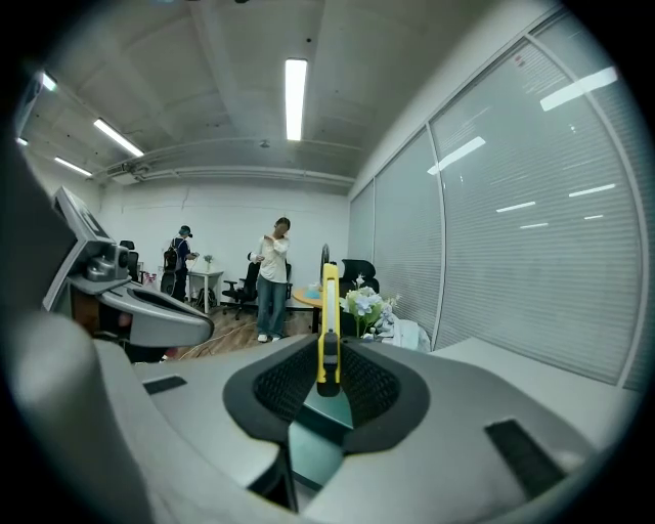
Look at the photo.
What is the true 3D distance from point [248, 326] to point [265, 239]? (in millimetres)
Around 1465 mm, point to point.
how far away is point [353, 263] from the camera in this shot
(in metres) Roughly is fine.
Roughly 1.21 m.
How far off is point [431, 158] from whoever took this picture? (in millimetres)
1028 mm from the camera.
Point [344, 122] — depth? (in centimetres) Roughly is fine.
Somewhere near 203 cm.
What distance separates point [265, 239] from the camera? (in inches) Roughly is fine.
Somewhere near 75 in.
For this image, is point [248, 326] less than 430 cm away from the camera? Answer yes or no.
yes
